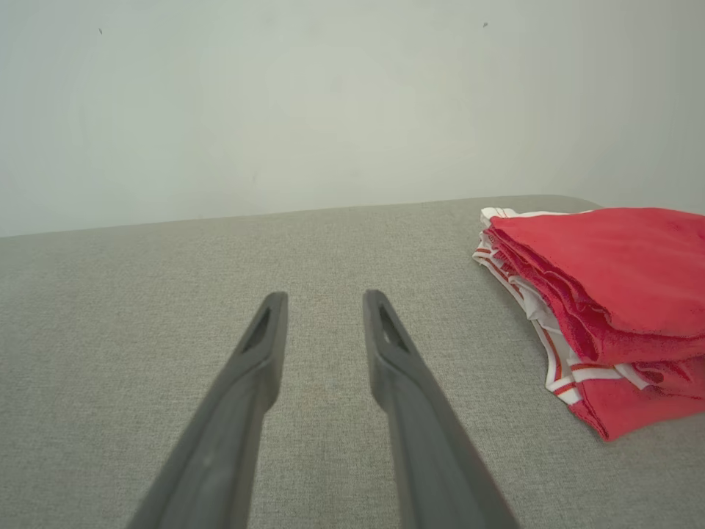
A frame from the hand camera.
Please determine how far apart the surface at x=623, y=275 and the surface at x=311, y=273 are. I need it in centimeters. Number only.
23.5
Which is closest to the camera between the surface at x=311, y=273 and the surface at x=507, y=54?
surface at x=311, y=273
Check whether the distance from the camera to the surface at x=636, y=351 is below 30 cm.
Yes.
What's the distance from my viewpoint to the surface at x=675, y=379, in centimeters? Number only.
20.0
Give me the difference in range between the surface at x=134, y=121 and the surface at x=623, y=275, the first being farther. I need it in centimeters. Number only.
37.5
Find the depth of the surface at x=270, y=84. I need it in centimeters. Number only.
57.8
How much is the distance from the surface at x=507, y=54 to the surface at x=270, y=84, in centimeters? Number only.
36.7
